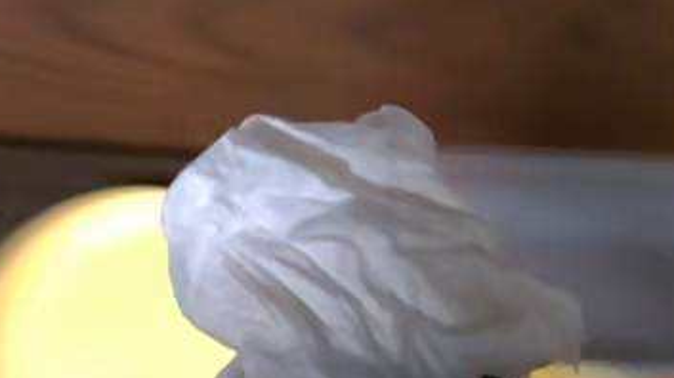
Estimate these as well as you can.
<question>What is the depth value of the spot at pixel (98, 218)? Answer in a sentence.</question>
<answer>That's 34.7 centimetres.</answer>
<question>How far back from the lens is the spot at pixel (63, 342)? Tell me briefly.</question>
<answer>About 34.3 centimetres.</answer>
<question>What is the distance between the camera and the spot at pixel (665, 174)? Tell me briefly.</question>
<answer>Around 33.8 centimetres.</answer>
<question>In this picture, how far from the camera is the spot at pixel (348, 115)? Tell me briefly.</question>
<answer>37.0 centimetres.</answer>
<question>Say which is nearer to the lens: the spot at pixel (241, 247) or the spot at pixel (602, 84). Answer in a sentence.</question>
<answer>The spot at pixel (241, 247) is closest.</answer>
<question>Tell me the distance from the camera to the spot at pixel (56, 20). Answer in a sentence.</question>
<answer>That's 40.8 centimetres.</answer>
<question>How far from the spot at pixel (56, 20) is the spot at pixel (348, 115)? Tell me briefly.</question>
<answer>Close to 19.9 centimetres.</answer>
